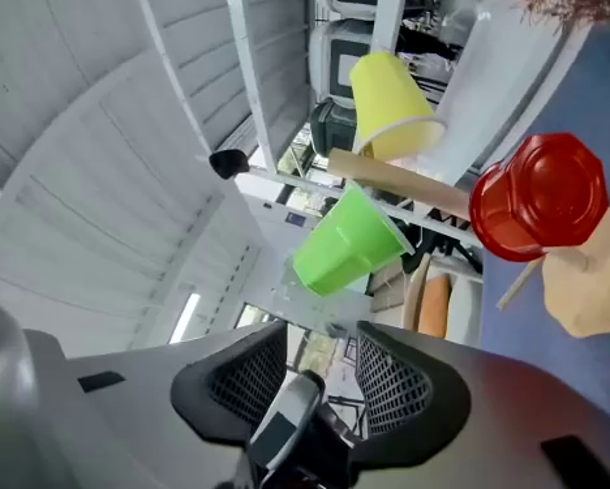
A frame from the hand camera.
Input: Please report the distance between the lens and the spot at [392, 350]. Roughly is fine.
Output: around 74 mm
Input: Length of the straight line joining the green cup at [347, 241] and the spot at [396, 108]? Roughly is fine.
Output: around 98 mm
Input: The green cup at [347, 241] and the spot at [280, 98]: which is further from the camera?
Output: the spot at [280, 98]
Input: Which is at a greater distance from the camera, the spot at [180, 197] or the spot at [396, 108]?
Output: the spot at [180, 197]
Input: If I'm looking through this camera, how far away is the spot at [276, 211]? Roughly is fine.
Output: around 4691 mm
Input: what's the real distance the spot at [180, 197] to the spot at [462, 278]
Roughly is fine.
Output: around 2709 mm
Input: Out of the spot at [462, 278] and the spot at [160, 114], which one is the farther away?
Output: the spot at [160, 114]
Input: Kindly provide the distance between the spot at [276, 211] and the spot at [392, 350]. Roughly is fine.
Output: around 4744 mm
